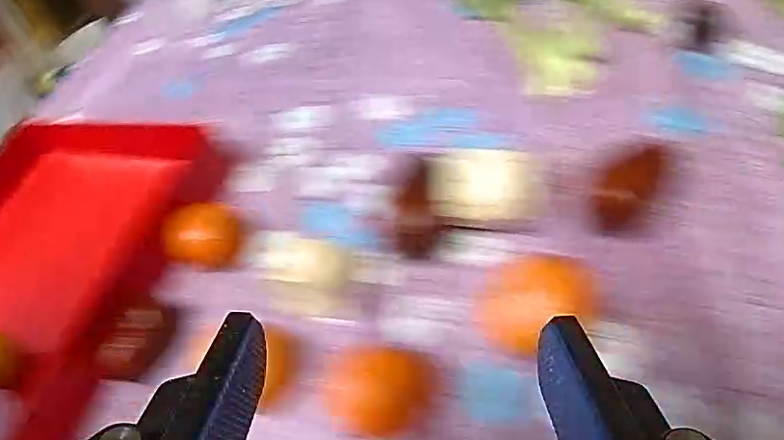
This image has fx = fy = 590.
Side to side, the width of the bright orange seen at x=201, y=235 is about 3 centimetres.
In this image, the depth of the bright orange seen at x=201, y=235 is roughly 26 centimetres.
